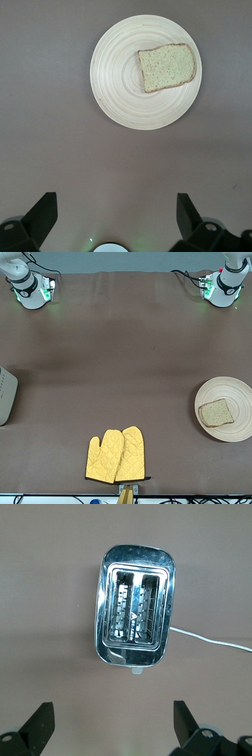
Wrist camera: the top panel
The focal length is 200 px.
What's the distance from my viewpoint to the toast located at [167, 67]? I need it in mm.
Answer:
It's roughly 545 mm from the lens.
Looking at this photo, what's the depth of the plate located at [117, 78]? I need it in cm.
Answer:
It's about 58.4 cm away.
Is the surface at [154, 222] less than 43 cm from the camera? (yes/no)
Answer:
No.
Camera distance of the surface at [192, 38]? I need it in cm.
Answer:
Looks like 52.2 cm.
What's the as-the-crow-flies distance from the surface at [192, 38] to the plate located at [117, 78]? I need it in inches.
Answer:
Best guess: 8.8 in.
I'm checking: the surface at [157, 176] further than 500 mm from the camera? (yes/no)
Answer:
Yes.
